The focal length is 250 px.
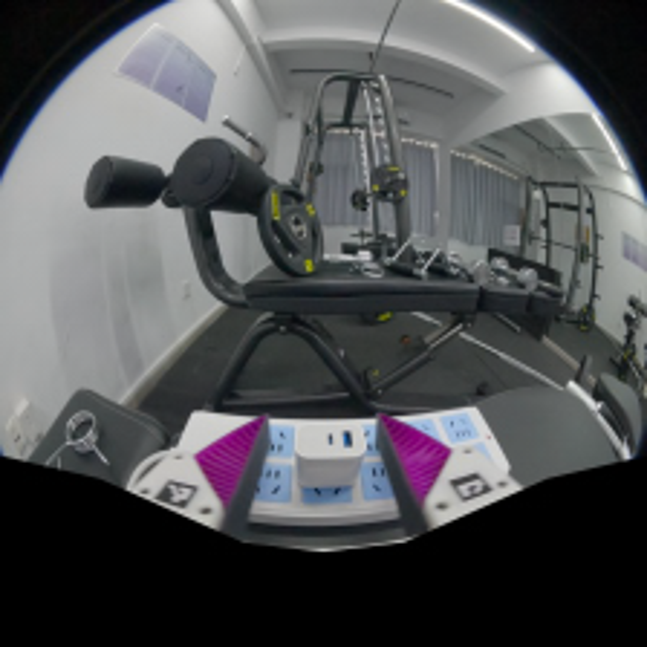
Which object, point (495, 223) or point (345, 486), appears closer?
point (345, 486)

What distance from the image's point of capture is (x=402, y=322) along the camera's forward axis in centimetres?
196.5

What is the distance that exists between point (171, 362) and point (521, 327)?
9.799 feet

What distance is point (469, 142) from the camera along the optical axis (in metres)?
2.58

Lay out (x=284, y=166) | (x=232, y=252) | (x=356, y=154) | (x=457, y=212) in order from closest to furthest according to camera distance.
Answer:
(x=232, y=252)
(x=284, y=166)
(x=356, y=154)
(x=457, y=212)

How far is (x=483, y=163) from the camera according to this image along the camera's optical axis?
3.50 metres

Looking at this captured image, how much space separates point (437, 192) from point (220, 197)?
4.62 m

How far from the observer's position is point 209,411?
880mm

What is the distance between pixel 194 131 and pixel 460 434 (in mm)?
1770

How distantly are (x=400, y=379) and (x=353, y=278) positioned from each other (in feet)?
1.34

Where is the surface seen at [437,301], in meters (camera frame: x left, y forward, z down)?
(-0.299, 0.619, -0.055)

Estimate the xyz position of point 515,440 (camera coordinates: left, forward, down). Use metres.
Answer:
(-0.225, 0.204, 0.139)

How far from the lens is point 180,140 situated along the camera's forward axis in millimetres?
929

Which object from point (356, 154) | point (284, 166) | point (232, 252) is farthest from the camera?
point (356, 154)

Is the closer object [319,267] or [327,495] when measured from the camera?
[327,495]

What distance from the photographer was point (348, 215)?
158.07 inches

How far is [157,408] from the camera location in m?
0.89

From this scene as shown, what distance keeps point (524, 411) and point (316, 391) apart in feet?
2.54

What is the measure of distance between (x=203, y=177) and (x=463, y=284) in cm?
68.5

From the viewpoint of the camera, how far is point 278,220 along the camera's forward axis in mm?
553

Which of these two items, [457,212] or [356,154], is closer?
[356,154]

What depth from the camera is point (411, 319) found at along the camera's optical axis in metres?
2.03

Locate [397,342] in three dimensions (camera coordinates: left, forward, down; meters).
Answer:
(-0.489, 1.639, 0.131)
